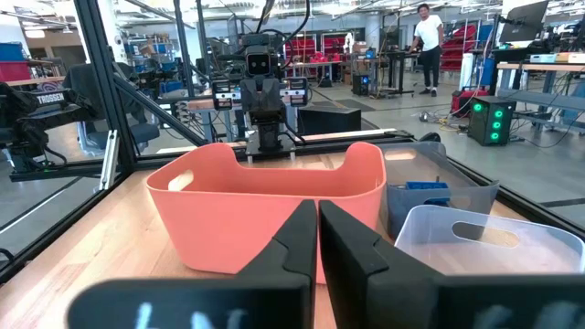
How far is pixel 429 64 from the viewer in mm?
4840

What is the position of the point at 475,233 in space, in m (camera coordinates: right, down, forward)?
(0.203, 0.078, 0.322)

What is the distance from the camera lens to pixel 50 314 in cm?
31.8

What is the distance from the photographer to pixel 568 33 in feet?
10.728

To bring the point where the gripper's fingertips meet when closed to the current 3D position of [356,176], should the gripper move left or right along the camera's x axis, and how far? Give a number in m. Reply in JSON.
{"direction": "right", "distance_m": 0.083}

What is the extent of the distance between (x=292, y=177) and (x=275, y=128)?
0.299m

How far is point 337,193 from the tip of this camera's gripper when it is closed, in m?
0.341

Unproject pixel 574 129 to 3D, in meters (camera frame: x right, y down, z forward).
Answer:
(2.857, -0.329, 2.953)

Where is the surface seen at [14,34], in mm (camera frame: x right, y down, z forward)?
(-3555, -1640, 3774)

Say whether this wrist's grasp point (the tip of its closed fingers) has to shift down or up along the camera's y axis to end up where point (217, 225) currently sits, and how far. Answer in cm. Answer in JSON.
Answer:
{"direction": "down", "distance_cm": 4.8}

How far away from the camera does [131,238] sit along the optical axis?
0.450 metres

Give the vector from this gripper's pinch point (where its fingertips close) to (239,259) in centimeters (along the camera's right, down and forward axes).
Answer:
(-6.7, 8.9, 21.8)

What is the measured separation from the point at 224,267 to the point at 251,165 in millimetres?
383

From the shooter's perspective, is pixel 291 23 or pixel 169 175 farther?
pixel 291 23

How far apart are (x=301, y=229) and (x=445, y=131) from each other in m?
4.213

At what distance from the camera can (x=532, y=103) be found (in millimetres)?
3144

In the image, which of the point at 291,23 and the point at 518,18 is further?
the point at 291,23

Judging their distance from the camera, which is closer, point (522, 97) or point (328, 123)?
point (328, 123)

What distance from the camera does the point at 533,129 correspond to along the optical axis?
3.484 m

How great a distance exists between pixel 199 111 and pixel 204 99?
101 mm

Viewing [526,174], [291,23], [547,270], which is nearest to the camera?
[547,270]

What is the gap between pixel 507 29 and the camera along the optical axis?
11.482 ft

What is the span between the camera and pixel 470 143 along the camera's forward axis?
3.291m

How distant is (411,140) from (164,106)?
168.3cm

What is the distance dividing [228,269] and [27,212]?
2.434 m

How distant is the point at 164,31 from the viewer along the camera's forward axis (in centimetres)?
435.6

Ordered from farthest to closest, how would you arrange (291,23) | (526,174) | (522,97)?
1. (291,23)
2. (522,97)
3. (526,174)
